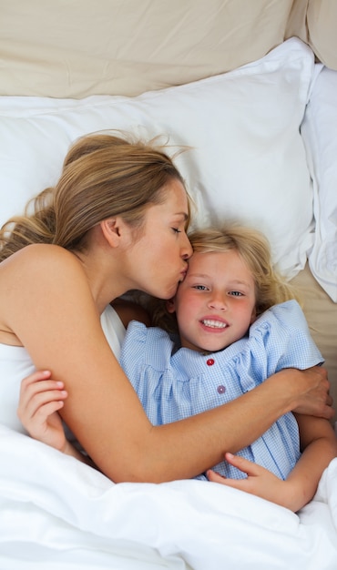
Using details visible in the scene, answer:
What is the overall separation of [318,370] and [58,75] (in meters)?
0.90

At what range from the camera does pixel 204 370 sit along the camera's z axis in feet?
4.78

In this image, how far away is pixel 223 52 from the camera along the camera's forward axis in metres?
1.86

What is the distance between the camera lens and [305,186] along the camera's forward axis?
179cm

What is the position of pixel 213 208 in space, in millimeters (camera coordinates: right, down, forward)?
(105, -177, 1707)

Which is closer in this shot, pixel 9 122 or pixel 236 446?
pixel 236 446

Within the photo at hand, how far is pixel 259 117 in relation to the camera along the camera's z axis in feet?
5.81

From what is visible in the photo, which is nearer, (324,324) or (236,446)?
(236,446)

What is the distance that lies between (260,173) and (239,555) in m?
0.93

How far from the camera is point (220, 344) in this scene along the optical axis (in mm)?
1502

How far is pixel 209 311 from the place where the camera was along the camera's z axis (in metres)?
1.49

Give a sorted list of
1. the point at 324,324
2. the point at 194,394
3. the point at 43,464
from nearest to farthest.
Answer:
the point at 43,464, the point at 194,394, the point at 324,324

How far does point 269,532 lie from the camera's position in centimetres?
109

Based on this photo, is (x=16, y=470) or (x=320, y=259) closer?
(x=16, y=470)

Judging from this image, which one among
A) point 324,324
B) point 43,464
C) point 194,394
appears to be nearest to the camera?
point 43,464

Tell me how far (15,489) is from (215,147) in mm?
930

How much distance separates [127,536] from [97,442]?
0.17 meters

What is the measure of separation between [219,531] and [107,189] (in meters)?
0.66

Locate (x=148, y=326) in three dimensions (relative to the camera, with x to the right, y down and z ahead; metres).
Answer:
(-0.05, 0.10, 1.71)

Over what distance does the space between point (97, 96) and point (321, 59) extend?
1.99 feet

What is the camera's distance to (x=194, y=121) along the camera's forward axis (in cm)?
169

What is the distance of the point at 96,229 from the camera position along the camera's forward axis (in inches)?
56.0

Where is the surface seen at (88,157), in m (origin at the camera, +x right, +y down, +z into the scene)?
(-0.16, -0.25, 1.44)
